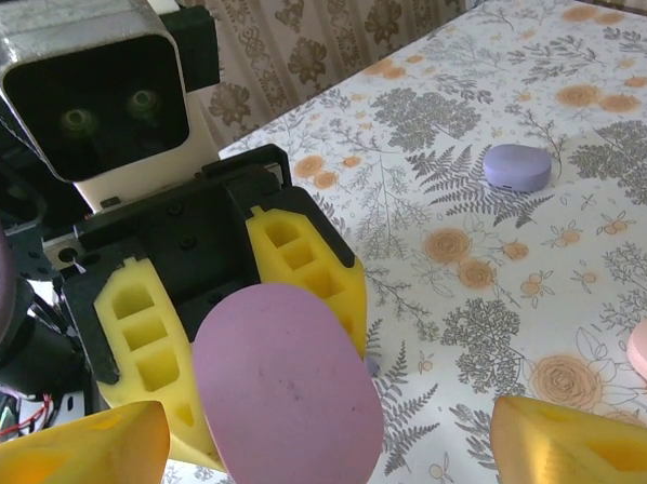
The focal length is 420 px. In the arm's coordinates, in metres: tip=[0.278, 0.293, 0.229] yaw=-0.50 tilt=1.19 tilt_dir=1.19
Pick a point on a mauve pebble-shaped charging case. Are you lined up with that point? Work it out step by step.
Mauve pebble-shaped charging case: at (289, 399)
Spot straight below the gripper: (338, 430)
Error right in the picture ≈ -0.010 m
Error up in the picture ≈ 0.007 m
Picture right, in the arm's axes = (cos(yaw), sin(yaw)) = (cos(-0.50), sin(-0.50)) = (0.878, -0.479)
Picture up, in the arm's axes = (-sin(yaw), cos(yaw)) = (0.479, 0.878)
Move = error right * picture right + error up * picture up = -0.010 * (0.878, -0.479) + 0.007 * (0.479, 0.878) = (-0.005, 0.011) m
Target = tip + move = (0.278, 0.293) + (-0.005, 0.011) = (0.273, 0.304) m
Length of the move = sqrt((-0.005)^2 + 0.011^2) = 0.012 m
Lined up (within 0.02 m)? 0.012 < 0.02, so yes
